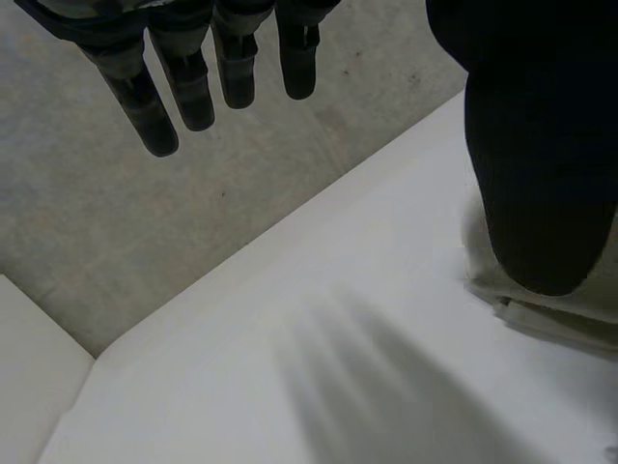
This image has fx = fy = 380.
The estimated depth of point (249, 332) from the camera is 41.2 cm.
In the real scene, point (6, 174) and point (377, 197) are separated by 56.8 cm, point to point.
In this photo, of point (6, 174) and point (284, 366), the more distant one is point (6, 174).
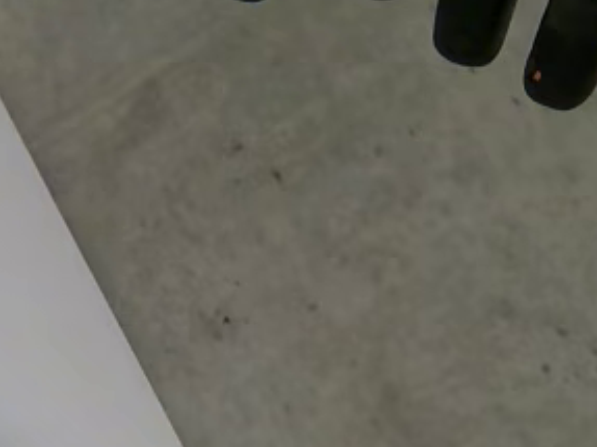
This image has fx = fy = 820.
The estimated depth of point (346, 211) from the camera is 62.8 cm.
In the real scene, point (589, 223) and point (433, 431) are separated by 18.3 cm, point to point.
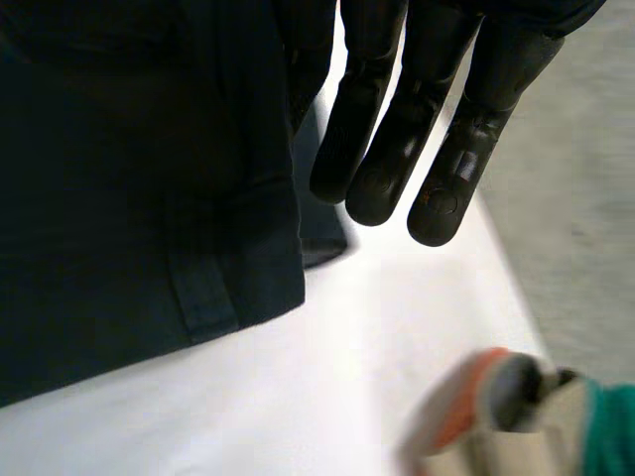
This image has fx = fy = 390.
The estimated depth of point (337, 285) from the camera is 28.8 cm.
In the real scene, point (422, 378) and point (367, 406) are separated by 7.9 cm, point to point.
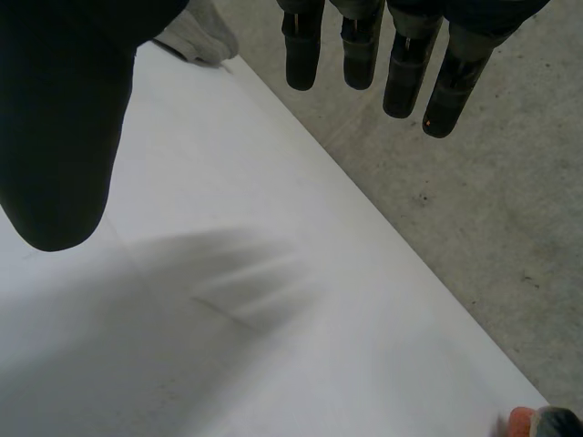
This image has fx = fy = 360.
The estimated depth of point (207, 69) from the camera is 54.0 cm.
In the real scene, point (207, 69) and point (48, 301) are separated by 46.5 cm, point to point.
